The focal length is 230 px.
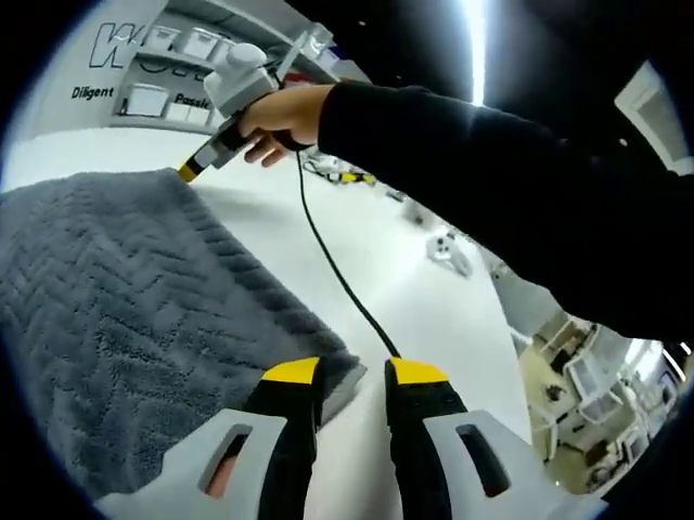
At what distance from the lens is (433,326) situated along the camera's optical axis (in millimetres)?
222

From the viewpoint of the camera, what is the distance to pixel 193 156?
8.53 inches

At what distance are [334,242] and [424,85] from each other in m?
4.472

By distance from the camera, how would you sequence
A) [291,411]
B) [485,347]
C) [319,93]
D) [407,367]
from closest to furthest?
[291,411] → [407,367] → [319,93] → [485,347]

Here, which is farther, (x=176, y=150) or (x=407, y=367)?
(x=176, y=150)

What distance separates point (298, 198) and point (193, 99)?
270.6cm

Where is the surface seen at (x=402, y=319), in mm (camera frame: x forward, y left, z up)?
(211, -49, -57)

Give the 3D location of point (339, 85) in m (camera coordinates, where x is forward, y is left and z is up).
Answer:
(0.173, 0.011, 0.166)

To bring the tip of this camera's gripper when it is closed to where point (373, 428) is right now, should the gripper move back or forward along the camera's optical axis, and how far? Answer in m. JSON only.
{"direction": "back", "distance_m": 0.026}

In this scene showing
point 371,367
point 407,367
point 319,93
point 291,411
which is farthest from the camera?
point 319,93

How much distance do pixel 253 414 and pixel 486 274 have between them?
740 millimetres

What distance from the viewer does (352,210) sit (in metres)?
0.529

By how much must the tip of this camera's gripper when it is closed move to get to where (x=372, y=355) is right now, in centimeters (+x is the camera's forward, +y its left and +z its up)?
(2.6, -1.7, -1.7)

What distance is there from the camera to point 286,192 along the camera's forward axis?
0.425 m

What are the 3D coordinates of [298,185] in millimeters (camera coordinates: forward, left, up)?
(516, 124, 173)

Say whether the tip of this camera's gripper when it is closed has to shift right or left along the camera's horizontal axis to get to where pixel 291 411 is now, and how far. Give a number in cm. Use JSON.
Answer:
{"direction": "left", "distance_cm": 1.8}

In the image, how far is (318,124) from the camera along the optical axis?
19.1cm

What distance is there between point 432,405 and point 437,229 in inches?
38.68

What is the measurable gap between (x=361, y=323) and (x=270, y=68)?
0.294 meters

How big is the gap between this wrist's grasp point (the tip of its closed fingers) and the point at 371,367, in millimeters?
31

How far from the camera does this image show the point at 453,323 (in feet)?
0.818

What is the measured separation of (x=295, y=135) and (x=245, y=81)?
9.1 centimetres

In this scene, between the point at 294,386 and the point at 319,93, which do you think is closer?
the point at 294,386

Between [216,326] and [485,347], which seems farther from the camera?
[485,347]

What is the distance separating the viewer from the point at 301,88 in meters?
0.192

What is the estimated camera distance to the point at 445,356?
18.3 centimetres

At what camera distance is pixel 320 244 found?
274 mm
